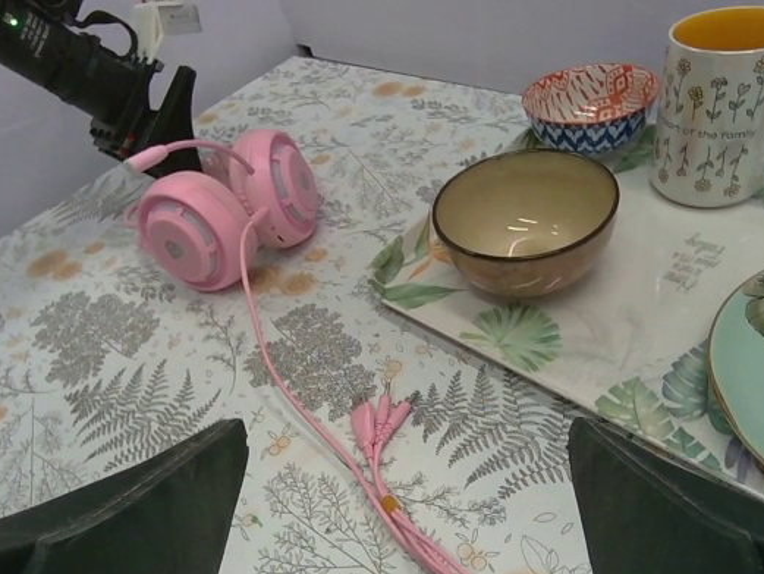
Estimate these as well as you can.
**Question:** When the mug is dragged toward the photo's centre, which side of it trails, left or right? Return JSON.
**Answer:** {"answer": "right"}

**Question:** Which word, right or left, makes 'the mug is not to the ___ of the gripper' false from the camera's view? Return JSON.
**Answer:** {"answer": "right"}

